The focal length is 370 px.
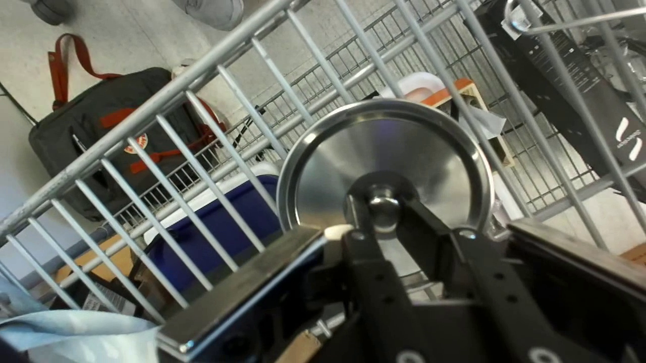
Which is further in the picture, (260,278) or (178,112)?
(178,112)

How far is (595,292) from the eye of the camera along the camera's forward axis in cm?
9.9

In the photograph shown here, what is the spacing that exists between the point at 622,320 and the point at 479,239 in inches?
1.55

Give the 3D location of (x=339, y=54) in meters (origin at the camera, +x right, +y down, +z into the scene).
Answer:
(0.039, -0.285, 0.819)

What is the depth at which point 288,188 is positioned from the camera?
0.20 meters

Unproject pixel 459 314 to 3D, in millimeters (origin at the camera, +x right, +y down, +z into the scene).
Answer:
(34, 33, 93)

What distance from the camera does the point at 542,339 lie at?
0.241ft

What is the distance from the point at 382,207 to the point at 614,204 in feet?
3.11

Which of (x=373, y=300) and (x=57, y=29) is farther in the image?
(x=57, y=29)

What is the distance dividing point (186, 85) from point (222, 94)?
768 mm

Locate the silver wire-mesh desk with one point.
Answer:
(151, 113)

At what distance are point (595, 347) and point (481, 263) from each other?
3.5 cm

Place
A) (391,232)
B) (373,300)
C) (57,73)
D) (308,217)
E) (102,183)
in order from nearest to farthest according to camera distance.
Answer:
(373,300) → (391,232) → (308,217) → (102,183) → (57,73)

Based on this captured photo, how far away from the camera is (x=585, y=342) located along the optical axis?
10.1 centimetres

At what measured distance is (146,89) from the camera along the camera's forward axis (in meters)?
0.83

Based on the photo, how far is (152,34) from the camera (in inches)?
34.61

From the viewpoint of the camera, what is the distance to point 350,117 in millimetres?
186

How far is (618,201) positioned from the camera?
0.86 m
